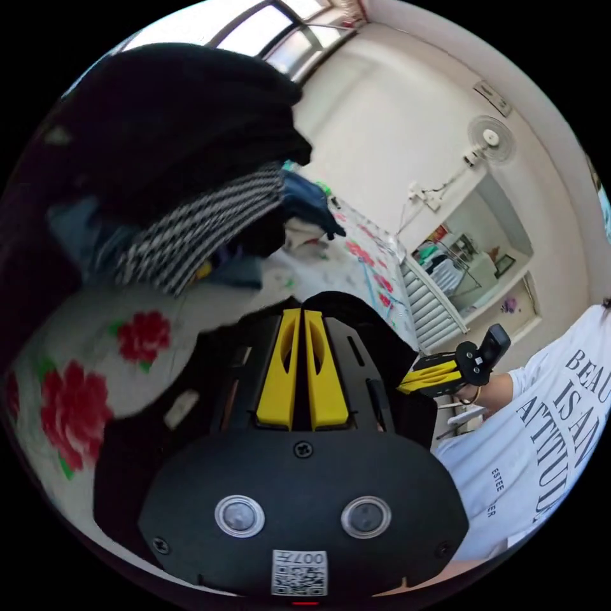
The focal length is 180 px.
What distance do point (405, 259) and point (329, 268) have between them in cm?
157.9

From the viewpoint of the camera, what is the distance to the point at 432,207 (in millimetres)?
1391

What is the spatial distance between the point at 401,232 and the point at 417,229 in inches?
7.25

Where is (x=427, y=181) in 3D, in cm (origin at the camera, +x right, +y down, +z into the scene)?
(121.3, -129.6, 127.9)

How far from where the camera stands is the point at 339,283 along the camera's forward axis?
1.847 ft

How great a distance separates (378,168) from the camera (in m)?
1.413

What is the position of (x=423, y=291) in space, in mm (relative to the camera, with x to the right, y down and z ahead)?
(1464, -231, 1971)

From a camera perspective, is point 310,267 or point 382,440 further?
point 310,267

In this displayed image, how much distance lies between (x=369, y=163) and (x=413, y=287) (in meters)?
1.513

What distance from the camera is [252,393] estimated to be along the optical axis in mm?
67

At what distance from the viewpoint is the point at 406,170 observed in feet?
4.292

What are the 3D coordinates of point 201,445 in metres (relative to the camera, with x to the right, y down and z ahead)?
(-0.036, 0.045, 0.043)

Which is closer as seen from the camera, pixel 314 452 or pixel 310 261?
pixel 314 452

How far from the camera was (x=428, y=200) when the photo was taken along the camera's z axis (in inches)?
53.92

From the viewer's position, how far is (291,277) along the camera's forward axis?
444 mm

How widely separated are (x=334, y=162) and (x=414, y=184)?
86.8 cm

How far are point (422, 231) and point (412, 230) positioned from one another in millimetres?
111

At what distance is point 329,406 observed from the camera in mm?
65

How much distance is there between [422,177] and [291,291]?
1965 mm

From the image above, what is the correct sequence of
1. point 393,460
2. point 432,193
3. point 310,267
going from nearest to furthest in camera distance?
point 393,460
point 310,267
point 432,193

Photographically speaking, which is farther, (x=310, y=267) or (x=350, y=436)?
(x=310, y=267)

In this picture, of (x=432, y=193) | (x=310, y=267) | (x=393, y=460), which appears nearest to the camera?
(x=393, y=460)

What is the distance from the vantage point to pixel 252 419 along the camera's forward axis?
0.198 ft
